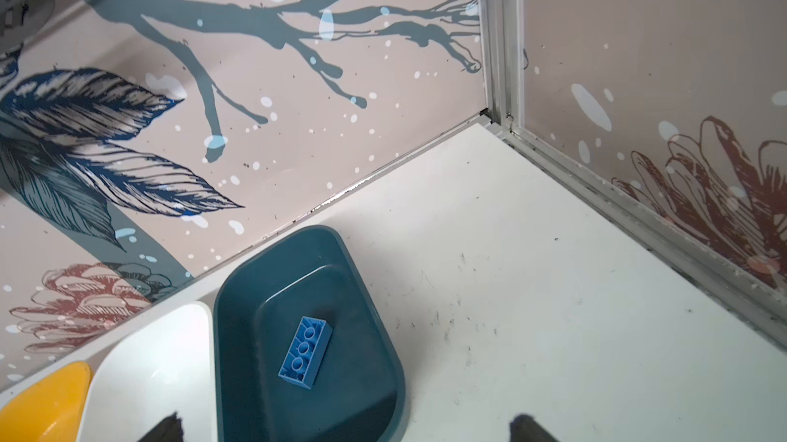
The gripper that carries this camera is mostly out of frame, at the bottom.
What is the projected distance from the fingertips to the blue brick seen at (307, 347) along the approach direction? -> 8.0 inches
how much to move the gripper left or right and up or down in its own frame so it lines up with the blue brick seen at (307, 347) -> left 1.5 inches; down 6.4 inches
